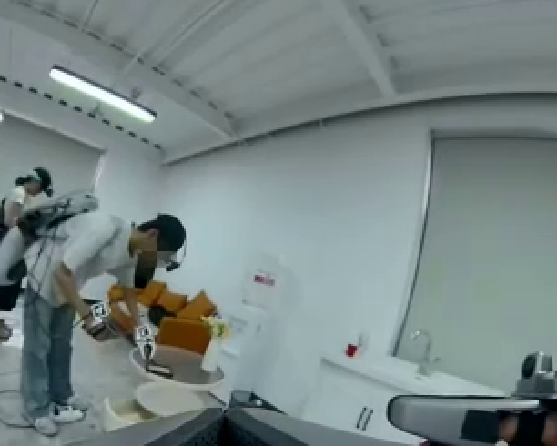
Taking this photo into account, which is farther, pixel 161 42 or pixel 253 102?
pixel 253 102

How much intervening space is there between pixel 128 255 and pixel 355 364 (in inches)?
51.06

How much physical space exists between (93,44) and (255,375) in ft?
11.008

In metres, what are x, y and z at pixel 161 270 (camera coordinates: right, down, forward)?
(-1.650, 0.645, 3.611)

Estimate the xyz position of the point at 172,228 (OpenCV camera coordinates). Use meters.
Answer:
(-0.492, 0.016, 1.224)

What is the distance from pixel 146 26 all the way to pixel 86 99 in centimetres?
188.5

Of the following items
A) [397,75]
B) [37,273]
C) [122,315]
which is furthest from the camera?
[122,315]

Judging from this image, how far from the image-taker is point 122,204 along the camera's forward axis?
13.054 feet

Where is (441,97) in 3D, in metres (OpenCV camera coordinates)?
(1.249, -0.972, 2.007)

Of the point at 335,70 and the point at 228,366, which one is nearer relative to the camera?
the point at 228,366

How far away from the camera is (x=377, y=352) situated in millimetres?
1748

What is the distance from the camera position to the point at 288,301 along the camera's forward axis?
2.306 metres

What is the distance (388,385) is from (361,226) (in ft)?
4.020

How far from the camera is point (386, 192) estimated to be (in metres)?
2.162

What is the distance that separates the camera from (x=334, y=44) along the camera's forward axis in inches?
80.66

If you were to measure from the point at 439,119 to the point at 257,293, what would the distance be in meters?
2.029

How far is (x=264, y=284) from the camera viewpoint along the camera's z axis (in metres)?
2.268

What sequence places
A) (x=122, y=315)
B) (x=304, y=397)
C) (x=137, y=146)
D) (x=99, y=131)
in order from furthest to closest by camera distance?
(x=137, y=146) → (x=99, y=131) → (x=122, y=315) → (x=304, y=397)

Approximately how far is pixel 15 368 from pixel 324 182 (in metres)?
2.889

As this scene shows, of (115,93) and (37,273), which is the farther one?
(115,93)

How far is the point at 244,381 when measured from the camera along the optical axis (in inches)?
78.60

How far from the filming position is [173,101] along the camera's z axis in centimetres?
271.2

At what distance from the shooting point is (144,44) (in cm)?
221.1
